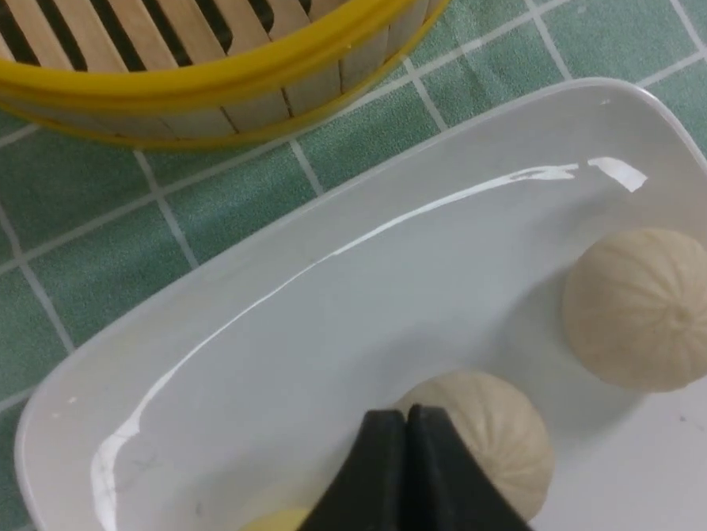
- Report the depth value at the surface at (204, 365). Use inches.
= 9.0
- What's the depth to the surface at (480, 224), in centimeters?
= 23.5
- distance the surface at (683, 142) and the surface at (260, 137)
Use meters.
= 0.141
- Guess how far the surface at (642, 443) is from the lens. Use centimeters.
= 23.3
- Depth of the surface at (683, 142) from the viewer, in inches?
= 9.3
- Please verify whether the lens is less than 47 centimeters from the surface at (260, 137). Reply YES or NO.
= YES
